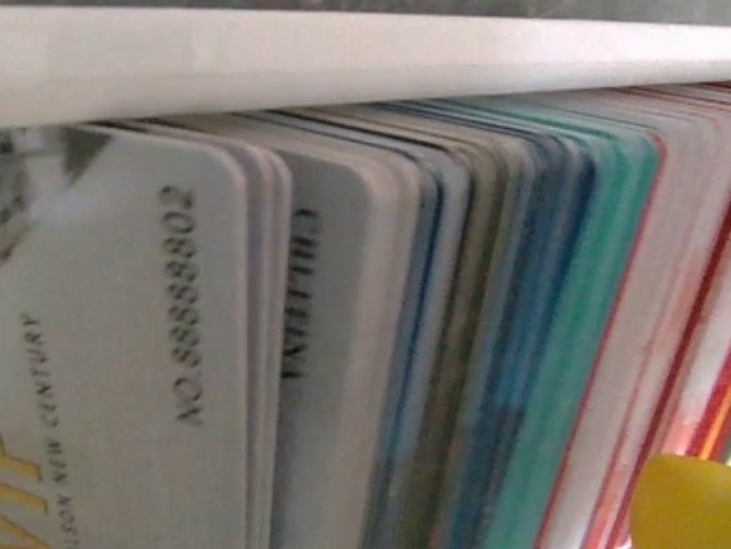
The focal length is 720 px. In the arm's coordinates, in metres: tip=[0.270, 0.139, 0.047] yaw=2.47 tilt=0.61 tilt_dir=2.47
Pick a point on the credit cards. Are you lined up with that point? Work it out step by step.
Credit cards: pixel (410, 392)
Going straight down, the gripper lands at: (272, 489)
Error right in the image: about 0.004 m
Error up in the image: about 0.025 m
Image right, in the arm's axes = (cos(yaw), sin(yaw)) = (cos(2.47), sin(2.47)) = (-0.783, 0.622)
Image up, in the arm's axes = (-sin(yaw), cos(yaw)) = (-0.622, -0.783)
Move = error right * image right + error up * image up = 0.004 * (-0.783, 0.622) + 0.025 * (-0.622, -0.783) = (-0.019, -0.017) m
Goal = tip + move = (0.270, 0.139) + (-0.019, -0.017) = (0.251, 0.122) m
Length of the move = sqrt((-0.019)^2 + (-0.017)^2) = 0.025 m
Lined up (within 0.02 m)? 0.025 >= 0.02, so no
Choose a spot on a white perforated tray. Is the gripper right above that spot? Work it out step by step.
White perforated tray: pixel (227, 65)
Going straight down, the gripper lands at: (272, 489)
Error right in the image: about -0.006 m
Error up in the image: about 0.055 m
Image right, in the arm's axes = (cos(yaw), sin(yaw)) = (cos(2.47), sin(2.47)) = (-0.783, 0.622)
Image up, in the arm's axes = (-sin(yaw), cos(yaw)) = (-0.622, -0.783)
Move = error right * image right + error up * image up = -0.006 * (-0.783, 0.622) + 0.055 * (-0.622, -0.783) = (-0.030, -0.047) m
Goal = tip + move = (0.270, 0.139) + (-0.030, -0.047) = (0.240, 0.092) m
Length of the move = sqrt((-0.030)^2 + (-0.047)^2) = 0.056 m
Lined up (within 0.02 m)? 0.056 >= 0.02, so no
